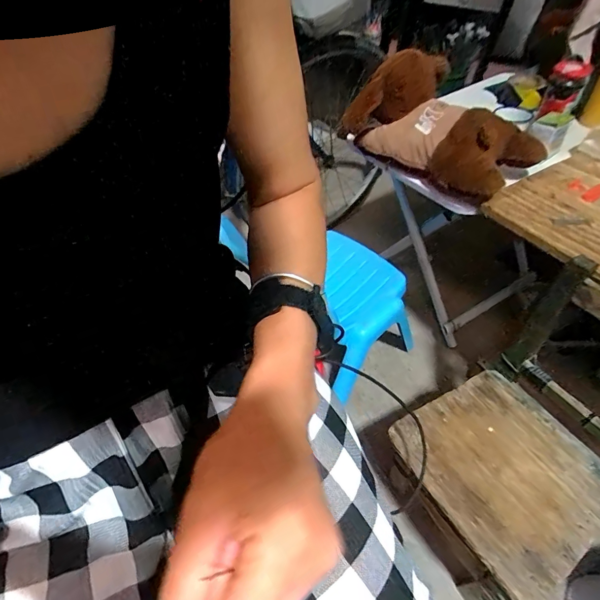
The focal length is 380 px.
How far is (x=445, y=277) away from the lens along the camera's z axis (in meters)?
0.98

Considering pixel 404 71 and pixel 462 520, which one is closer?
pixel 462 520

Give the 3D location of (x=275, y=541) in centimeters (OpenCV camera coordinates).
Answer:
(-0.9, 9.1, 14.3)

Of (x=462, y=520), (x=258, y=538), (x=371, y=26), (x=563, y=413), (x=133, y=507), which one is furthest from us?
(x=371, y=26)

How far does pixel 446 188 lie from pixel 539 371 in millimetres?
355

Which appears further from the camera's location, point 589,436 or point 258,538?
point 589,436

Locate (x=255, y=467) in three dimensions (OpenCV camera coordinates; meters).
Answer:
(-0.020, 0.074, 0.169)

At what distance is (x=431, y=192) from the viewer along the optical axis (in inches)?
28.30

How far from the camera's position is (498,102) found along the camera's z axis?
0.96 meters

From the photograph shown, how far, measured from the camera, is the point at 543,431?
0.63 meters

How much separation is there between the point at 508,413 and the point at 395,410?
34.7 cm

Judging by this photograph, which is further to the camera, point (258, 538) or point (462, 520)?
point (462, 520)

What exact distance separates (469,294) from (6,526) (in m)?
0.92

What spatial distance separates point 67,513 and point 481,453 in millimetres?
575

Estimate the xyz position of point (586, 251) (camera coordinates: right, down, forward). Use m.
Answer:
(0.433, -0.074, 0.578)

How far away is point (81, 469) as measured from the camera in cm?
27.1

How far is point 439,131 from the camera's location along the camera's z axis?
0.71 metres

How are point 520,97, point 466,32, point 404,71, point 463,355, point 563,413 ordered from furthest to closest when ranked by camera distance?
1. point 466,32
2. point 463,355
3. point 520,97
4. point 404,71
5. point 563,413

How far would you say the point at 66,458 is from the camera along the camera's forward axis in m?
0.27

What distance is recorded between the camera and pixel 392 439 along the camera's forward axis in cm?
64.2

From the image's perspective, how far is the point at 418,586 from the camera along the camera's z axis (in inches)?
13.41

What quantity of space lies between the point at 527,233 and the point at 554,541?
454 mm

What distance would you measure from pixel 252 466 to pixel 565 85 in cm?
98.8
